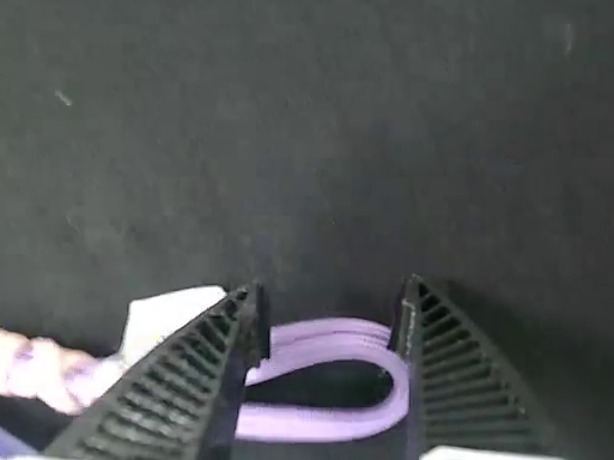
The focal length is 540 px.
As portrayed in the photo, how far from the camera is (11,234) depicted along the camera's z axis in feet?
0.60

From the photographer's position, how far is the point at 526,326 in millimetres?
138

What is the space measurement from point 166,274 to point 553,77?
122 millimetres

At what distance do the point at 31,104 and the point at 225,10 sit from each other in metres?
0.07

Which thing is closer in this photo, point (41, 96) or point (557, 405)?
point (557, 405)

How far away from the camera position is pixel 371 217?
149 millimetres

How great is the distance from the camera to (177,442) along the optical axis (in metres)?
0.09

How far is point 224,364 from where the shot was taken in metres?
0.11

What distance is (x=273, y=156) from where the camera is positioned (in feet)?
0.52

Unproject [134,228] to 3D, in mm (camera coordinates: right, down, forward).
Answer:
(-54, -1, 170)

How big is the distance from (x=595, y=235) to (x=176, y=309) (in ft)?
0.38

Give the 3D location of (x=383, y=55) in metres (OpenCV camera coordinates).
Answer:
(0.021, -0.049, 0.151)

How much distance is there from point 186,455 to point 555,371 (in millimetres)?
96

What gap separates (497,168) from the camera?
0.14 meters

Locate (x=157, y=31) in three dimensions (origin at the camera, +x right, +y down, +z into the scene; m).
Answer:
(-0.047, -0.062, 0.171)

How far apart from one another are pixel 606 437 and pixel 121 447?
114 mm

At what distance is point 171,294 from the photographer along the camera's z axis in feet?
0.54

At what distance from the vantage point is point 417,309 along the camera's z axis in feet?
0.39

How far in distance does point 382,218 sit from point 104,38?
0.353 ft
